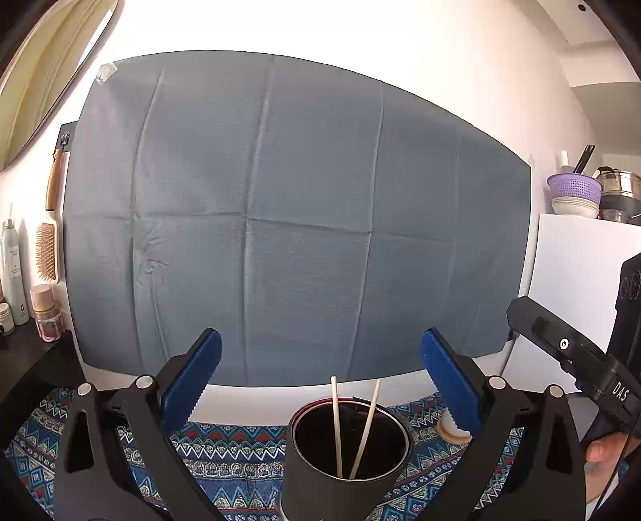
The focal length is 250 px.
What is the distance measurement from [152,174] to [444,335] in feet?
2.216

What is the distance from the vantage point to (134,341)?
33.8 centimetres

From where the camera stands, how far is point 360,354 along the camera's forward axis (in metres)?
0.456

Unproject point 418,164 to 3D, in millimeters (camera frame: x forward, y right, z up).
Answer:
(422, 191, 186)

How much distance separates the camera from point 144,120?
281 mm

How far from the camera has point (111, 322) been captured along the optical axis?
320 millimetres

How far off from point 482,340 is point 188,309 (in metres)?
0.733

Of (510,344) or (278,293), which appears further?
(510,344)

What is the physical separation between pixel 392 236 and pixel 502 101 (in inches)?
23.48

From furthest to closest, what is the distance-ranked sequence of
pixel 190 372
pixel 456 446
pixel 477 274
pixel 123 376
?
pixel 477 274 > pixel 123 376 > pixel 456 446 > pixel 190 372

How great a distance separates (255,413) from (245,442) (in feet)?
0.412

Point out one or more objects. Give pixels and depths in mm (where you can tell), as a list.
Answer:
- grey cloth (297,217): 378 mm
- hairbrush (46,245)
- patterned blue cloth (224,453): 250 mm
- white cabinet (577,273)
- black cylindrical holder (345,483)

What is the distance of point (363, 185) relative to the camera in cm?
40.0

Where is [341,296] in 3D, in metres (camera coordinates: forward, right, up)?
(0.420, 0.038, -0.062)

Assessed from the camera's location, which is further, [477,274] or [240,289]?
[477,274]

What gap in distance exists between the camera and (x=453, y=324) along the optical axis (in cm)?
51.7

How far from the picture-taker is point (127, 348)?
33.5 centimetres

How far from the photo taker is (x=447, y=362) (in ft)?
0.269
